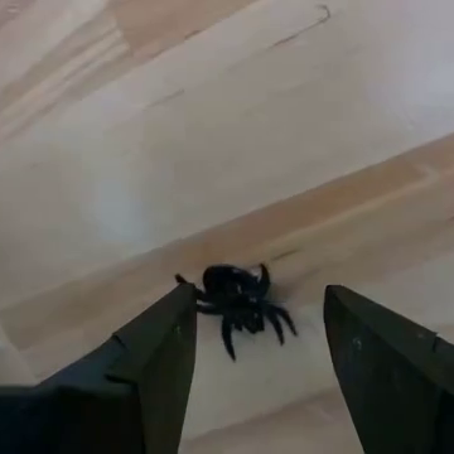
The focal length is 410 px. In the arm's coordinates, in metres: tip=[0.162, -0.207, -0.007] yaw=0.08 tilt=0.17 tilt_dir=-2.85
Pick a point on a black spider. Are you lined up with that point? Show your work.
Black spider: pixel (235, 295)
Going straight down, the gripper lands at: (264, 297)
Offset right in the image ≈ -0.007 m
Offset up in the image ≈ 0.001 m
Image right, in the arm's axes = (cos(yaw), sin(yaw)) = (cos(0.08), sin(0.08)) = (0.997, 0.080)
Image up, in the arm's axes = (-sin(yaw), cos(yaw)) = (-0.080, 0.997)
Move = offset right × image right + offset up × image up = -0.007 × (0.997, 0.080) + 0.001 × (-0.080, 0.997) = (-0.007, 0.000) m
New position = tip + move = (0.162, -0.207) + (-0.007, 0.000) = (0.155, -0.207) m
Distance to move = √((-0.007)² + 0.000²) = 0.007 m
Lined up (within 0.02 m)? 0.007 < 0.02, so yes
